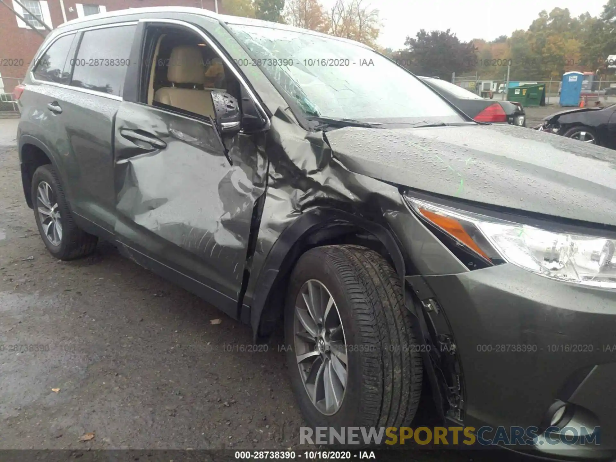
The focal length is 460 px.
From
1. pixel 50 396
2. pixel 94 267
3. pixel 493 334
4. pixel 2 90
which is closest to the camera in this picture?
pixel 493 334

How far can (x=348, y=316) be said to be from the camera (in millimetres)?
1758

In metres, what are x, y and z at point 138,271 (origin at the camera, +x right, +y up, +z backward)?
(-1.43, -0.35, -3.93)

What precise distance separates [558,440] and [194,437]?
1.47 m

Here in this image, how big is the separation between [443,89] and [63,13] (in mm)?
30323

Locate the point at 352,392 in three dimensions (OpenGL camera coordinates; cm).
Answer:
(17, -62, -177)

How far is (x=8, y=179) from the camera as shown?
790 centimetres

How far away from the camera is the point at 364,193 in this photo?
1739mm

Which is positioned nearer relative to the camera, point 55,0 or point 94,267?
point 94,267

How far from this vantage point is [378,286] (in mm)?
1729

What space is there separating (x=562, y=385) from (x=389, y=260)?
72 cm

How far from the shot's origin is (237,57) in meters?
2.31

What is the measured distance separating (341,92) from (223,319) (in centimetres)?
167

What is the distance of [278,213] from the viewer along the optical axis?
6.78 ft

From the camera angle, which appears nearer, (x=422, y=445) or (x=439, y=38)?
(x=422, y=445)

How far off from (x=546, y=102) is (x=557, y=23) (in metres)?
38.0

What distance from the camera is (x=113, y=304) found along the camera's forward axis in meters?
3.34

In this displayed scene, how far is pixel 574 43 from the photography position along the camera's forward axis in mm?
44219

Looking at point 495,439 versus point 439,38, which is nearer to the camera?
point 495,439

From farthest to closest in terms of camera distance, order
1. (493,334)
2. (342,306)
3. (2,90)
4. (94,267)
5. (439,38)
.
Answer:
(439,38) > (2,90) > (94,267) > (342,306) > (493,334)

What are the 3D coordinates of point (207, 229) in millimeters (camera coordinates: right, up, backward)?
(-520, 7, -2395)

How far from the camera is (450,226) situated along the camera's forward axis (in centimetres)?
153

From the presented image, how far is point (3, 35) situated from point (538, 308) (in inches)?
1388
